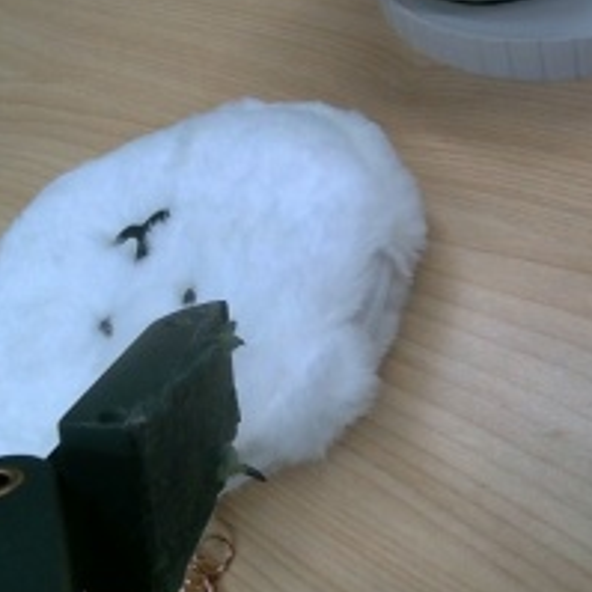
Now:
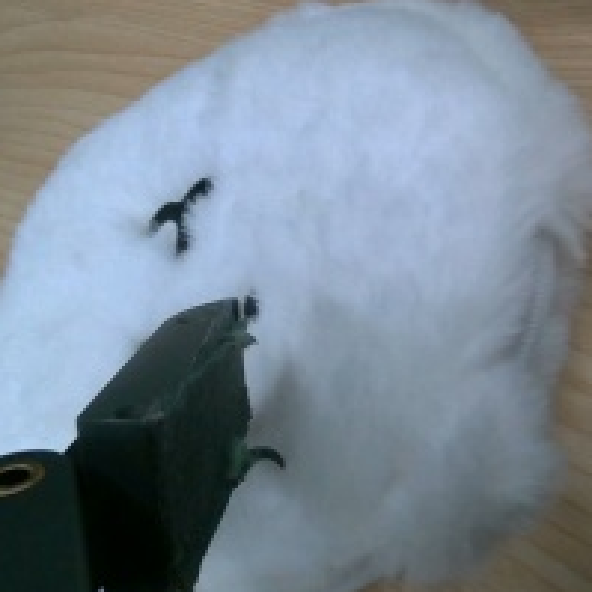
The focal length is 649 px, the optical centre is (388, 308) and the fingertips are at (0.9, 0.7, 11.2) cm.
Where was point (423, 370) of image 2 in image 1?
[299, 325]
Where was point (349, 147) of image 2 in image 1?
[267, 194]
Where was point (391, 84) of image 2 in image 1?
[298, 158]
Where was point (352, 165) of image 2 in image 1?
[268, 205]
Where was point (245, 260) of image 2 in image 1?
[189, 263]
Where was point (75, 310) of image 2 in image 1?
[52, 295]
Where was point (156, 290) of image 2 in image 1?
[119, 282]
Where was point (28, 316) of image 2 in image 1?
[11, 298]
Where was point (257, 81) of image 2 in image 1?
[208, 147]
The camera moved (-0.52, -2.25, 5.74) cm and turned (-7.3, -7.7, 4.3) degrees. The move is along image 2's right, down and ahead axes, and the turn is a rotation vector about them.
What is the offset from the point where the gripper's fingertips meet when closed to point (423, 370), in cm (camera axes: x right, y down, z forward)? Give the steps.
In image 1: (299, 325)
Lens distortion: small
Corrected for the turn = (299, 325) rotated by (7.3, 7.7, -4.3) degrees = (385, 246)
Parallax in y = 246 − 370 = -124 px
Pixels from centre = 246 − 308 = -62 px
Depth = (focal length × move down − pixels from centre × move ahead) / parallax = (649 × (-2.25) − (-62) × 5.74) / (-124) = (-1460.25 − (-355.88)) / (-124) = -1104.37 / (-124) = 8.9 cm
Right of the camera = (x − centre x) × depth / focal length = (423 − 388) × 8.9 / 649 = 0.5 cm
Down from the camera = (y − centre y) × depth / focal length = (370 − 308) × 8.9 / 649 = 0.9 cm
Offset = (right, down, depth) − fingertips = (0.5, 0.9, 8.9) − (0.9, 0.7, 11.2) = (-0.4, 0.2, -2.3) cm
Would the fingertips close on that exact spot? yes
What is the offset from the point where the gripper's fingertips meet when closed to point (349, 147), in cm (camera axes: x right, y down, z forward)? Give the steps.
In image 1: (267, 194)
Lens distortion: small
Corrected for the turn = (267, 194) rotated by (7.3, 7.7, -4.3) degrees = (342, 115)
Parallax in y = 115 − 147 = -32 px
Pixels from centre = 115 − 308 = -193 px
Depth = (focal length × move down − pixels from centre × move ahead) / parallax = (649 × (-2.25) − (-193) × 5.74) / (-32) = (-1460.25 − (-1107.82)) / (-32) = -352.43 / (-32) = 11.0 cm
Right of the camera = (x − centre x) × depth / focal length = (349 − 388) × 11.0 / 649 = -0.7 cm
Down from the camera = (y − centre y) × depth / focal length = (147 − 308) × 11.0 / 649 = -2.7 cm
Offset = (right, down, depth) − fingertips = (-0.7, -2.7, 11.0) − (0.9, 0.7, 11.2) = (-1.6, -3.4, -0.2) cm
Would the fingertips close on that exact spot? no
